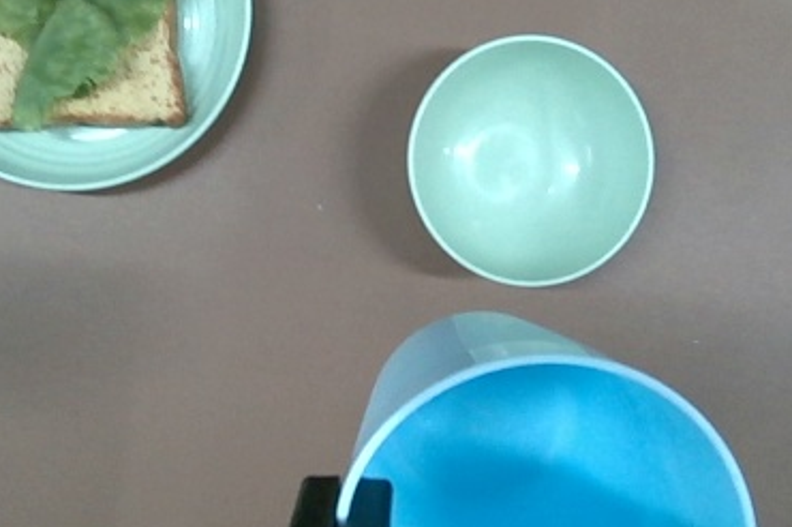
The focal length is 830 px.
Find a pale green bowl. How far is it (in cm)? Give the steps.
Pixel: (529, 138)
Endpoints: (531, 35), (531, 285)
Size in the image = 285 - 35 = 250 px
Actual size ≈ 13.6 cm
Distance = focal length × actual size / size in the image = 830 × 13.6 / 250 = 45.2 cm
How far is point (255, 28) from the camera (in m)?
0.48
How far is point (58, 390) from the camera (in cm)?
47.8
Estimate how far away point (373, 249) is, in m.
0.49
